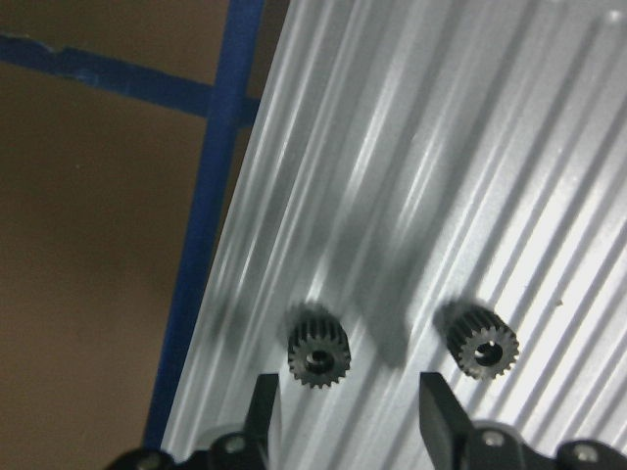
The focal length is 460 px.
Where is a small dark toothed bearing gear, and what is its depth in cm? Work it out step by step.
Location: (318, 352)
Edge pixels: (295, 328), (343, 376)
Apparent size = √((343 - 295)² + (376 - 328)²) = 68 px
True size ≈ 2.3 cm
Depth = focal length · true size / apparent size = 460 · 2.3 / 68 = 15.6 cm
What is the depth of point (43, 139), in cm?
14.7
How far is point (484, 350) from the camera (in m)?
0.158
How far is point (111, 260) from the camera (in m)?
0.159
